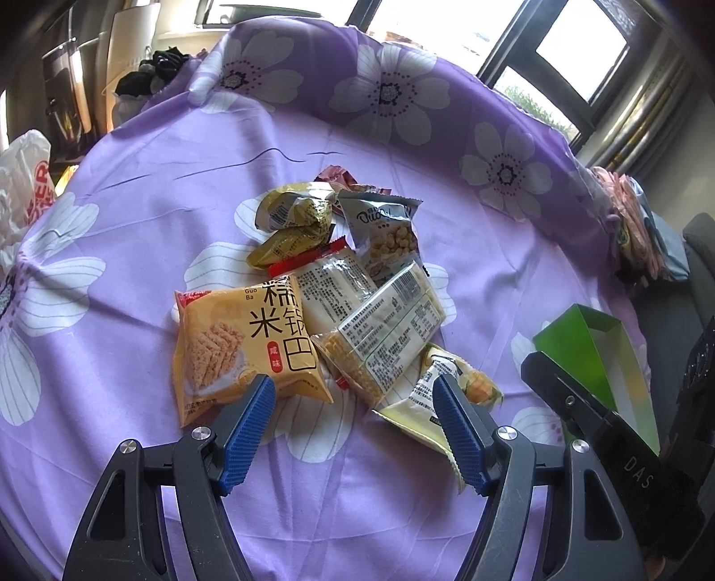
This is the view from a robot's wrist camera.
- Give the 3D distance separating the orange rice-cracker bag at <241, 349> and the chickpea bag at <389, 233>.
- 0.136m or so.
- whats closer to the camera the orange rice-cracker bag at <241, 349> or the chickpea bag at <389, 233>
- Should be the orange rice-cracker bag.
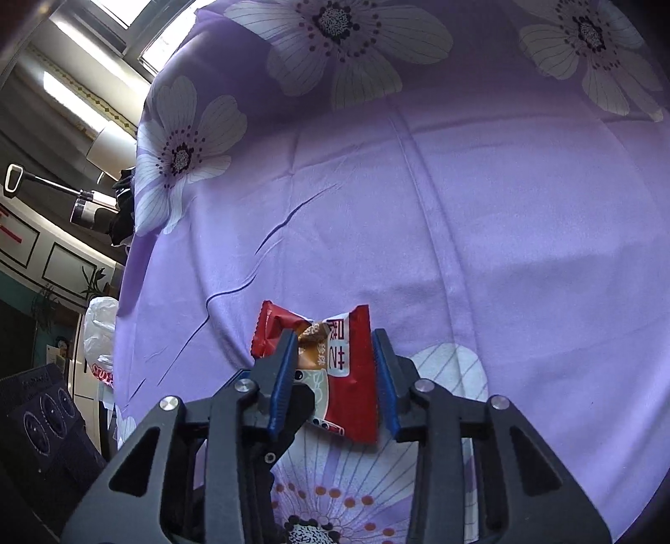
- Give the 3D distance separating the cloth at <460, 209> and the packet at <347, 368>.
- 0.100m or so.
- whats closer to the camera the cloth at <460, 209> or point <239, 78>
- Should be the cloth at <460, 209>.
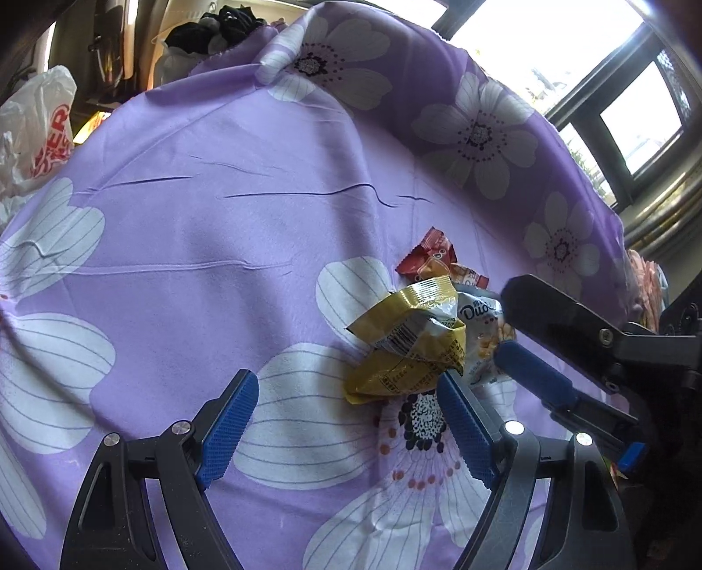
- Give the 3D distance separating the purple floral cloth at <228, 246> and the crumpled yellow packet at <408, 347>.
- 0.112m or so.
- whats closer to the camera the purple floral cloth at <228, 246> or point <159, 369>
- Should be point <159, 369>.
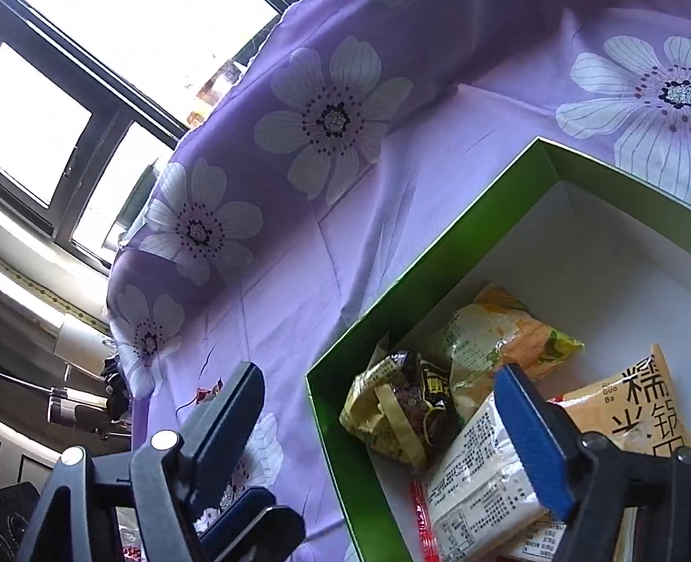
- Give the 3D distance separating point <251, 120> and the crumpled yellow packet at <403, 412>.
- 0.479m or so.
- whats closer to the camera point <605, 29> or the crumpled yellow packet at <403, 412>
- Should be the crumpled yellow packet at <403, 412>.
